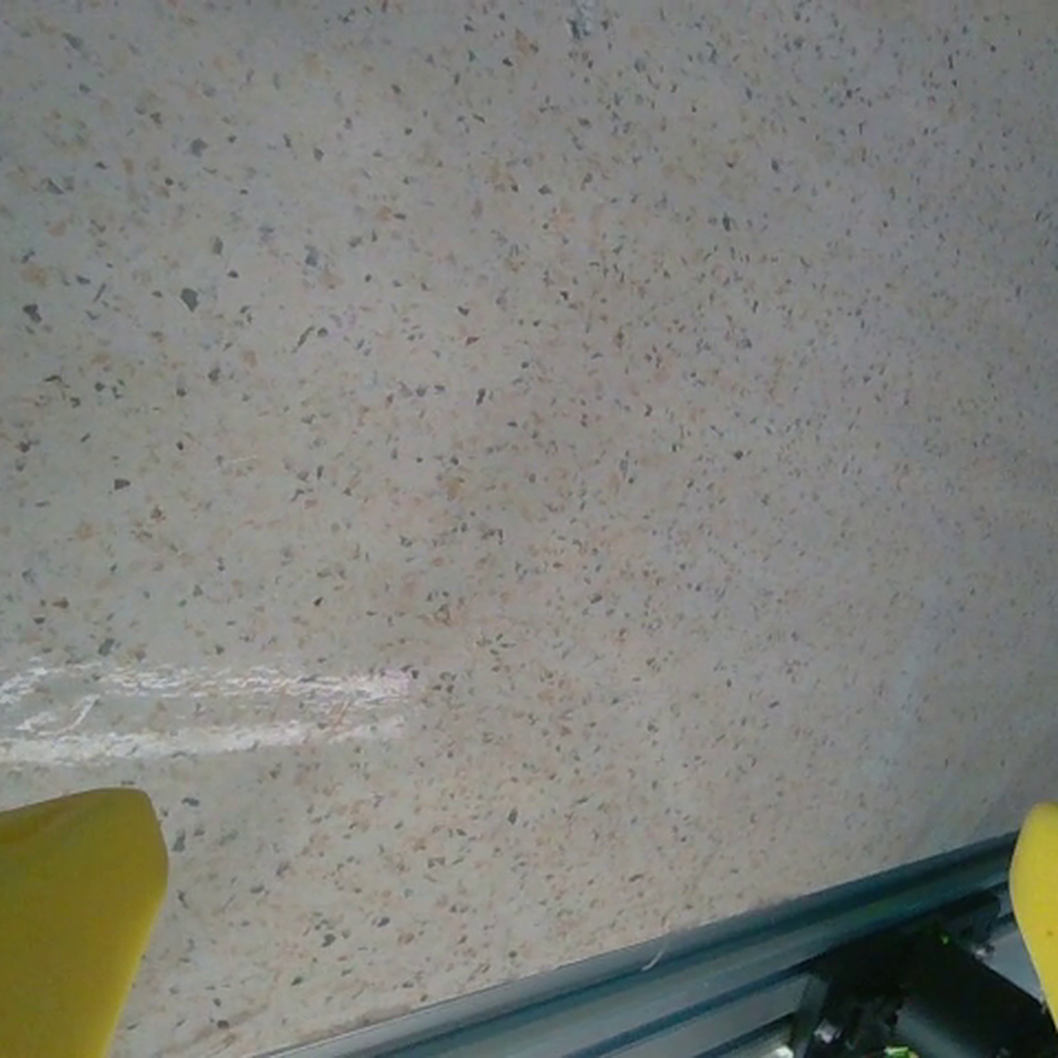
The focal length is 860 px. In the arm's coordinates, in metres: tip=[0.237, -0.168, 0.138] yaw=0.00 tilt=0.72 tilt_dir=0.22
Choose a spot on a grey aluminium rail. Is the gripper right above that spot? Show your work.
Grey aluminium rail: at (713, 990)
Where the gripper would land: (209, 541)
Offset right in the picture: about 0.178 m
Offset up in the picture: about -0.251 m
Picture right, in the arm's axes = (cos(yaw), sin(yaw)) = (cos(0.00), sin(0.00)) = (1.000, 0.000)
Picture up, in the arm's axes = (-sin(yaw), cos(yaw)) = (0.000, 1.000)
Move = offset right * picture right + offset up * picture up = 0.178 * (1.000, 0.000) + (-0.251) * (0.000, 1.000) = (0.178, -0.251) m
Goal = tip + move = (0.237, -0.168) + (0.178, -0.251) = (0.415, -0.419) m
Length of the move = sqrt(0.178^2 + (-0.251)^2) = 0.308 m
Lined up (within 0.02 m)? 0.308 >= 0.02, so no
